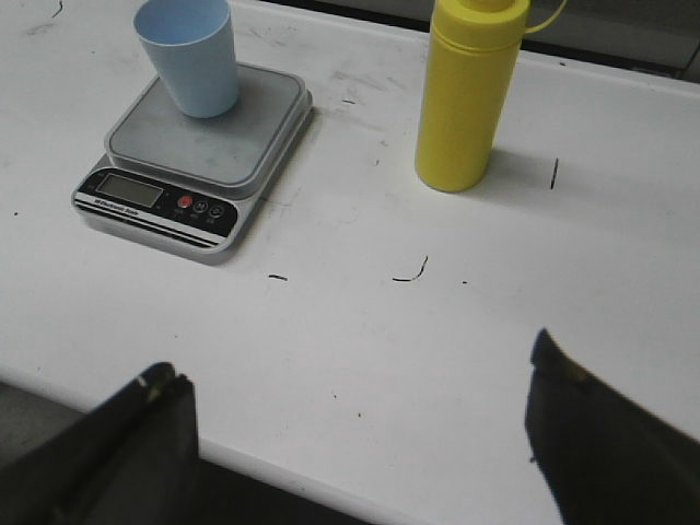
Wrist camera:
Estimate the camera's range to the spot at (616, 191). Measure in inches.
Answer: About 18.6 inches
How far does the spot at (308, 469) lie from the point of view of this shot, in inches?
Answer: About 13.7 inches
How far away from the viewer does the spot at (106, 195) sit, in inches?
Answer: About 17.9 inches
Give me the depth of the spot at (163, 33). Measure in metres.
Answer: About 0.442 metres
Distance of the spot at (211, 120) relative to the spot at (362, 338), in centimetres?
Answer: About 23.5 centimetres
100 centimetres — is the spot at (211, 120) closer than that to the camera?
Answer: Yep
